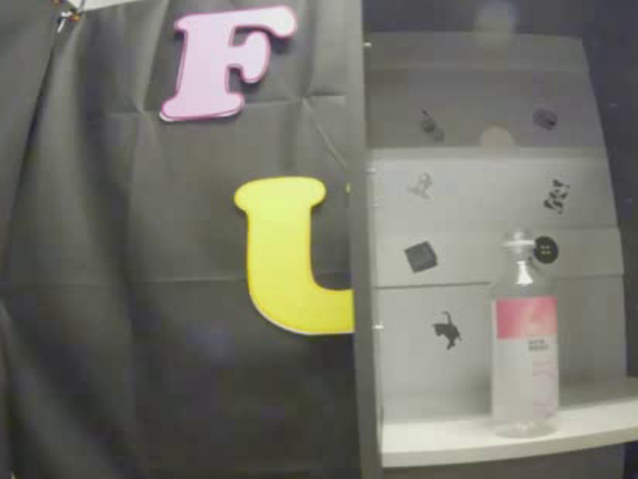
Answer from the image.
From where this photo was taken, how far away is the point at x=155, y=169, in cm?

~98.6 cm

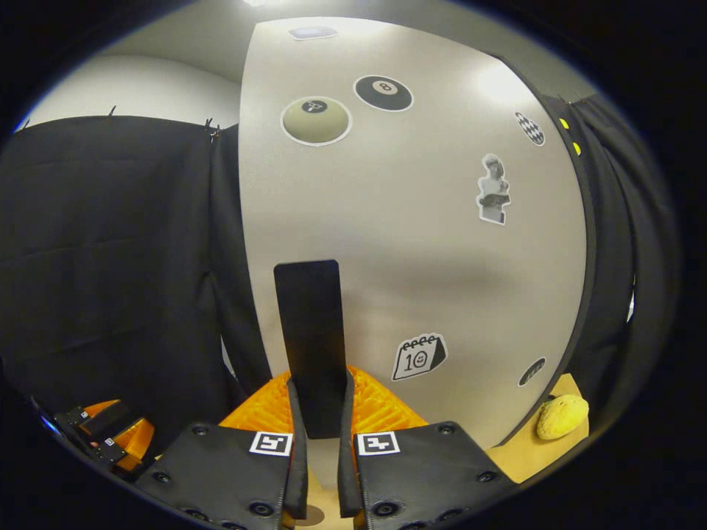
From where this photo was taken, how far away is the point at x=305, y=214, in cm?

~13.9 cm

